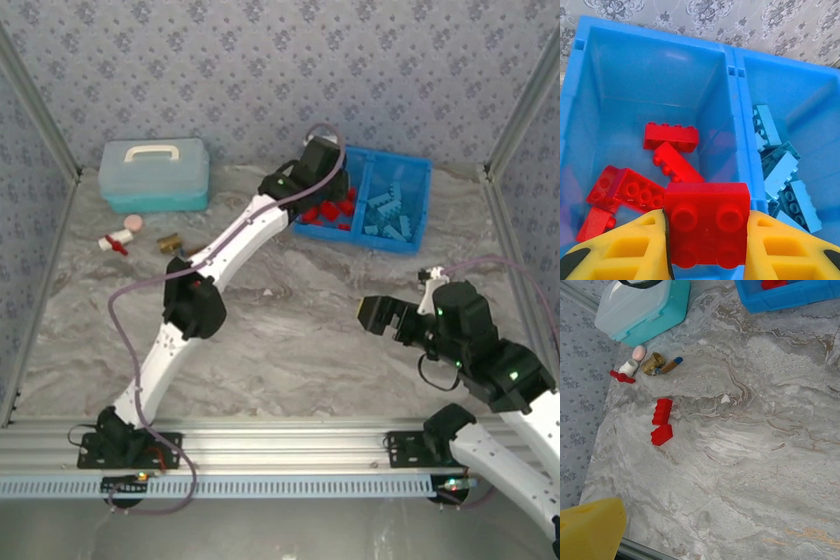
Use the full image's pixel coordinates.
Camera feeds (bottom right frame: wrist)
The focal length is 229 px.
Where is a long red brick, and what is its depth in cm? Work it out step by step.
Position in the image: (662, 410)
Edge pixels: (659, 425), (665, 398)
Span in pixels = √((665 − 659)² + (425 − 398)²) = 28 px
Physical span ≈ 6.4 cm
Distance = focal length × physical span / span in pixels = 229 × 6.4 / 28 = 52.3 cm
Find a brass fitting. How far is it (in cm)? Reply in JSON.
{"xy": [653, 363], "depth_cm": 58.3}
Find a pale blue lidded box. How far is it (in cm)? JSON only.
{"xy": [643, 309], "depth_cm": 57.2}
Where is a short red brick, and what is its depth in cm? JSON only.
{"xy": [662, 435], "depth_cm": 49.5}
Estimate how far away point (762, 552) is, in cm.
31.5
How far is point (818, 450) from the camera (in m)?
0.308
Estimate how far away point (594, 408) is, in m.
0.783
